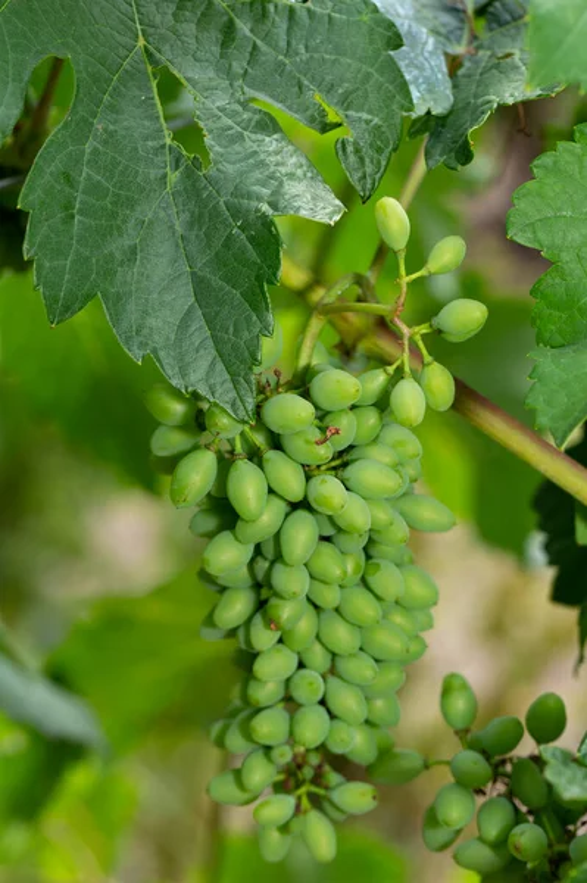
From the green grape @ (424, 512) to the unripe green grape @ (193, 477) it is 6 cm.
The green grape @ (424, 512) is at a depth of 36 cm.
